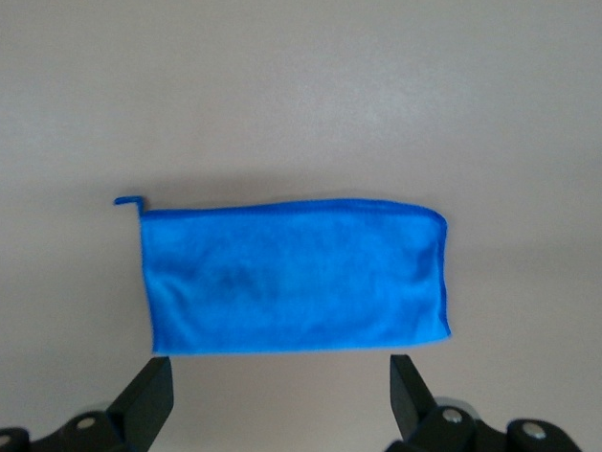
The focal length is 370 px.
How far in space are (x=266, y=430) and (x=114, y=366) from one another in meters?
0.17

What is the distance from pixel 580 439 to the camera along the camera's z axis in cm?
39.6

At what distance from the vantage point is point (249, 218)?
34.8 centimetres

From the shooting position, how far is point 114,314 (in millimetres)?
373

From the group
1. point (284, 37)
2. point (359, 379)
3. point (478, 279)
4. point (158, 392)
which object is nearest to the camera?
point (158, 392)

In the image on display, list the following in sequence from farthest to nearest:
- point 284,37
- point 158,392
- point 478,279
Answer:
point 478,279, point 284,37, point 158,392

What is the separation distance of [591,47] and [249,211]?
0.33 metres

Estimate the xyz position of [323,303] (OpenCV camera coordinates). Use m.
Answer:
(0.022, 0.076, 0.364)

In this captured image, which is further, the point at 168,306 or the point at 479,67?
the point at 168,306

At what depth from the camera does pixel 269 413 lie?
394 mm

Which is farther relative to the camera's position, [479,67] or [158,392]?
[479,67]

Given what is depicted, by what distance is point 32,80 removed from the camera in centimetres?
32.9

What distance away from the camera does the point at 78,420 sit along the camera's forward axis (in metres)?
0.10

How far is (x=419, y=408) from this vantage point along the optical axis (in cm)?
11.2

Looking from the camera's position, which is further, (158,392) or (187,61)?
(187,61)

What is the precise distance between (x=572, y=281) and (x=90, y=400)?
1.679 ft

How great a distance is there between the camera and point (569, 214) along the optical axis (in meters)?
0.35

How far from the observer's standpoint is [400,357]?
14.1cm

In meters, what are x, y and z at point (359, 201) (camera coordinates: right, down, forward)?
(0.055, -0.023, 0.347)

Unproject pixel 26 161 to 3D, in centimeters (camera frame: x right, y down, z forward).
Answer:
(-25.4, -6.0, 34.3)

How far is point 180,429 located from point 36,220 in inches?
10.25

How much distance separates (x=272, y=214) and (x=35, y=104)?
23.4cm

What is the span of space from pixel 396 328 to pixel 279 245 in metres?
0.14
